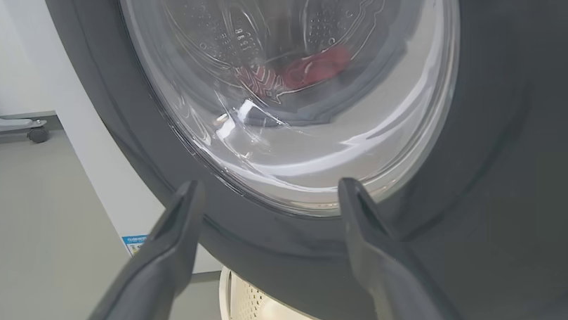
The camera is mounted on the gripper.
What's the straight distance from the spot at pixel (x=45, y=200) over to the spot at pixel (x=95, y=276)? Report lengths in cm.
28.4 cm

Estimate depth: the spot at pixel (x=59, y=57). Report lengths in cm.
35.6 cm

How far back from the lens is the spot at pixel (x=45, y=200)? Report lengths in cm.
75.7 cm

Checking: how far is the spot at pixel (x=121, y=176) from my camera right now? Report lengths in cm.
45.3 cm

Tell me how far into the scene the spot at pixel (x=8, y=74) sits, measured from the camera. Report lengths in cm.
90.5 cm

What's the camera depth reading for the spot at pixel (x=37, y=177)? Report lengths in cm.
81.9 cm

